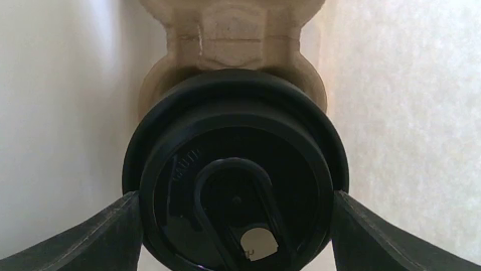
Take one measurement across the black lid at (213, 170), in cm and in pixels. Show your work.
True size ~ 7.6 cm
Edges: (131, 141), (330, 213)
Apparent size = sqrt((330 - 131)**2 + (213 - 141)**2) = 212 px
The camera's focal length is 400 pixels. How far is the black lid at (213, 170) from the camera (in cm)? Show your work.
Depth = focal length * true size / apparent size = 400 * 7.6 / 212 = 14.3 cm
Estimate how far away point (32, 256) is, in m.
0.085
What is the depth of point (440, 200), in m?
0.198
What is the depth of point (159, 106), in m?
0.139
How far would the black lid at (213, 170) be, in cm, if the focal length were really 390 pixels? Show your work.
Depth = focal length * true size / apparent size = 390 * 7.6 / 212 = 14.0 cm
